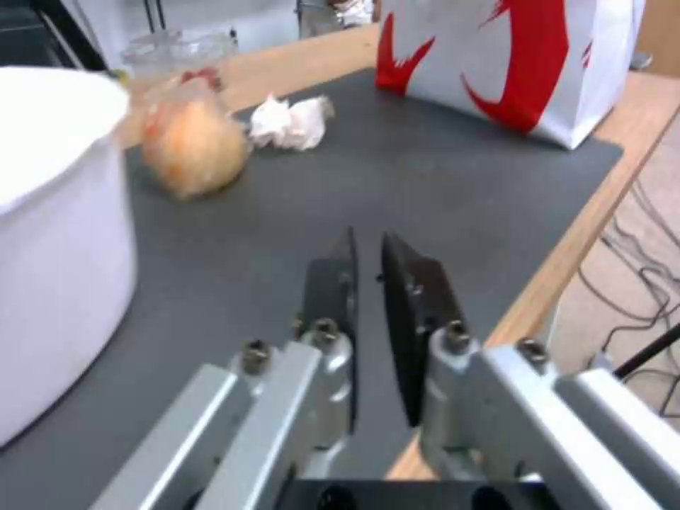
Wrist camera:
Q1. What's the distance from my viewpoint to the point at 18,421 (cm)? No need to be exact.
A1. Somewhere near 17 centimeters.

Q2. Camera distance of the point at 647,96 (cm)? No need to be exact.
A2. Its depth is about 51 centimeters.

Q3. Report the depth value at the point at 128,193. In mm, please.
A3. I'd say 327 millimeters.

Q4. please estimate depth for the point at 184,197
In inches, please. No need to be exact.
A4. I'd say 12 inches.

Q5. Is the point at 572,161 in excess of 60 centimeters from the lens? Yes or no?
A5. no

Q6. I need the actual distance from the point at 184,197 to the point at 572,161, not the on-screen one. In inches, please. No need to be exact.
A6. Around 16 inches.

